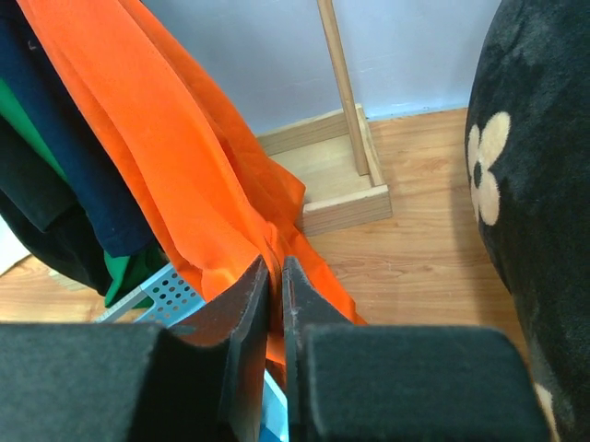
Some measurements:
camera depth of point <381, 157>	0.608 meters.
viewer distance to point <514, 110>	0.264 meters.
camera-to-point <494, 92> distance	0.302 meters.
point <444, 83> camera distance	0.635 meters.
